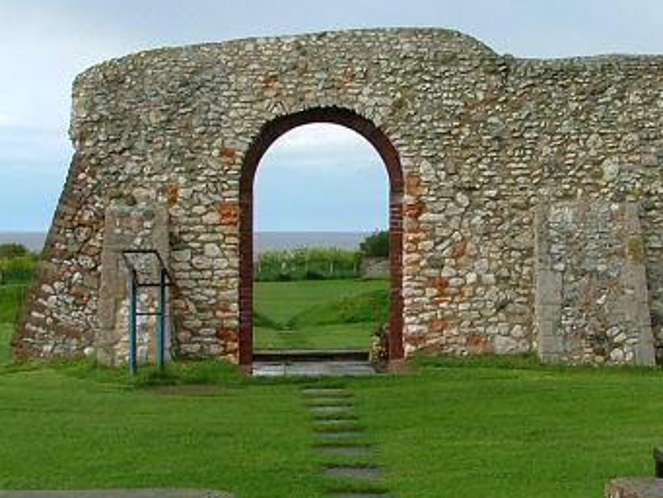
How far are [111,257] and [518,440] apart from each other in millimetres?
8437

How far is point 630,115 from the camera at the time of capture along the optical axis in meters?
20.4

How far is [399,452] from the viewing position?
12.9 metres

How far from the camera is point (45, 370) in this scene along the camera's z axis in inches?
790

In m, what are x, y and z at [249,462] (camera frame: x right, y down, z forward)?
(-0.63, 1.64, 12.14)

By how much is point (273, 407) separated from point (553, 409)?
2.92m

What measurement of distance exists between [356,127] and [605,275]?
151 inches

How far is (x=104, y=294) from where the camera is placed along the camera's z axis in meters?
20.2

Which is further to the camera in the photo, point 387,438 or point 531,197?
point 531,197

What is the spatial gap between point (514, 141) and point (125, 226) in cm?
513

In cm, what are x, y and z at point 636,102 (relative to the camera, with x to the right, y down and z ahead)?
(402, -194, 2036)

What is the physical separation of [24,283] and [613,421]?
2558 cm

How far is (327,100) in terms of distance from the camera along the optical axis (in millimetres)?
20338

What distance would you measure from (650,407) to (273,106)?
23.4 ft

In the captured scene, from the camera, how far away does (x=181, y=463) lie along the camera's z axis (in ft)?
38.9

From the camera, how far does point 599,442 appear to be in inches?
511

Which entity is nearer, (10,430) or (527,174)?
(10,430)

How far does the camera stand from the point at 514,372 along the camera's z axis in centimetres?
1931

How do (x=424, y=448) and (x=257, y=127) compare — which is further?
(x=257, y=127)

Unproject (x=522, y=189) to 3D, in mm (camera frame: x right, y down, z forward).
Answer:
(2496, -781, 20398)

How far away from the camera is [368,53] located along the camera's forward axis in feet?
66.9
